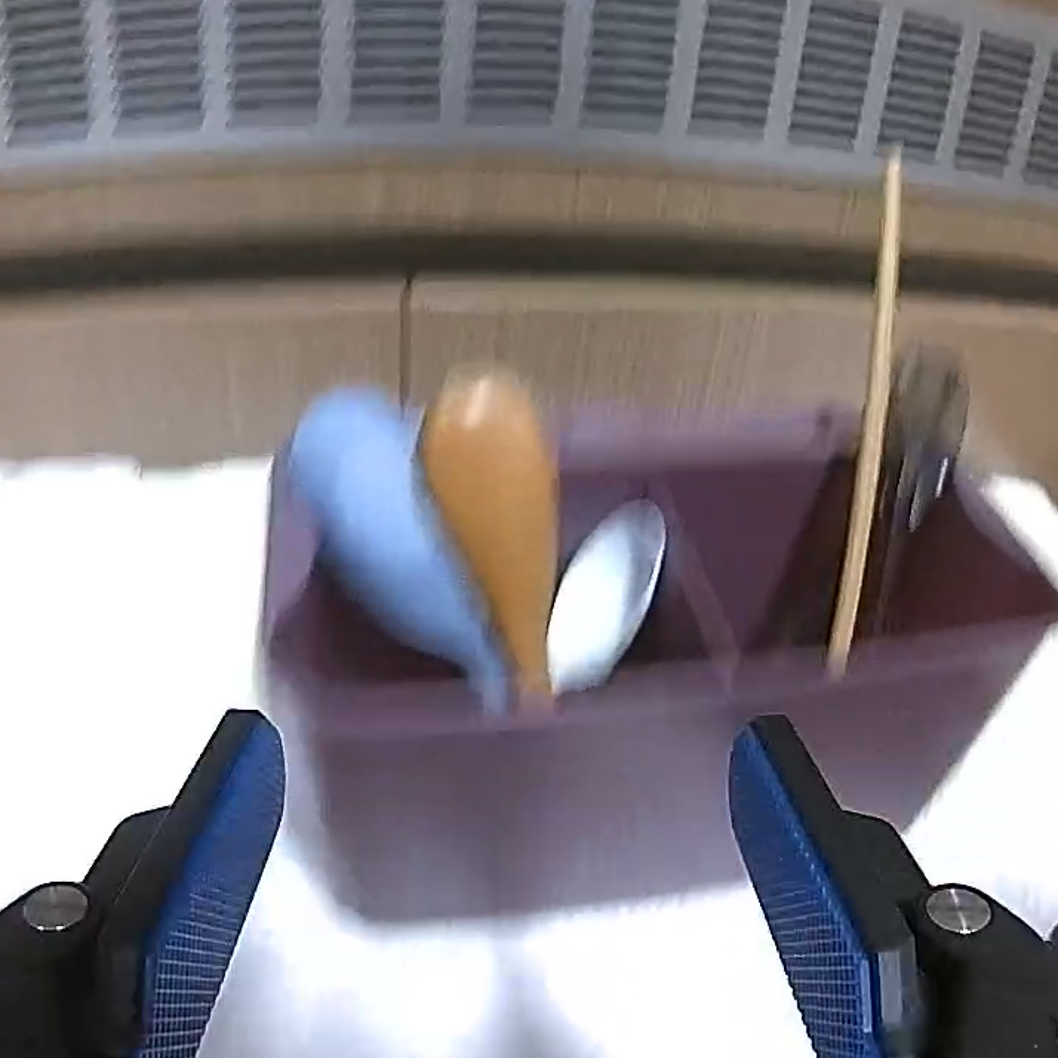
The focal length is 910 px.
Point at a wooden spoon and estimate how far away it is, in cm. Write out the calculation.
Pixel: (495, 507)
Opposite edges: (457, 552), (558, 514)
Size in pixels = sqrt((558 - 457)**2 + (552 - 514)**2) = 108 px
Actual size ~ 2.4 cm
Depth = focal length * actual size / size in pixels = 910 * 2.4 / 108 = 20.2 cm
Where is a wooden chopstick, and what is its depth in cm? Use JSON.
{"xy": [873, 403], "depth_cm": 22.3}
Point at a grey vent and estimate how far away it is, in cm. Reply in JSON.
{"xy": [381, 55], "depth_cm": 25.9}
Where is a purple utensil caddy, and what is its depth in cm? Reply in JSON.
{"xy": [648, 789], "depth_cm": 19.0}
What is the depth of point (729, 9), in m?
0.26
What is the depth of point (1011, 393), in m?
0.38
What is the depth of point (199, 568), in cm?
32.1
